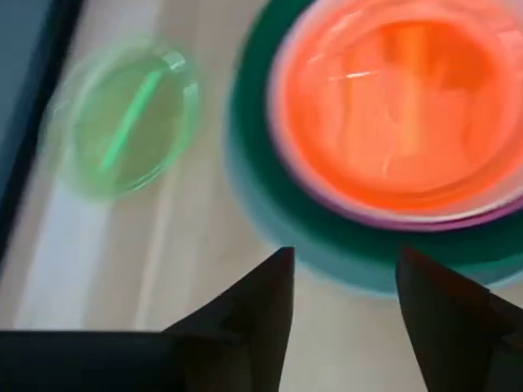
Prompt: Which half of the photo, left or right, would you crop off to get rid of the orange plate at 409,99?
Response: Right

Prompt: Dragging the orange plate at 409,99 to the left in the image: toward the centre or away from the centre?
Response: Toward the centre

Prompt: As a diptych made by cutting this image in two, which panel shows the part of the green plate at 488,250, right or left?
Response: Right

